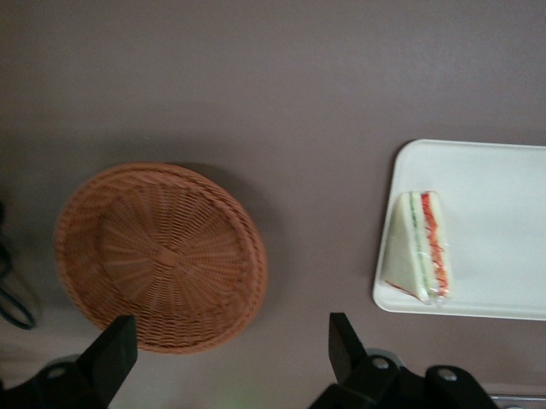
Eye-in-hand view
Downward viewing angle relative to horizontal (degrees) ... 72
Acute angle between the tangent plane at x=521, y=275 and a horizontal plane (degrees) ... 0
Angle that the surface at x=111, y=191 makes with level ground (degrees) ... 52
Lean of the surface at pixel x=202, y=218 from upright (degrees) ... 84
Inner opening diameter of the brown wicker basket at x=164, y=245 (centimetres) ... 27
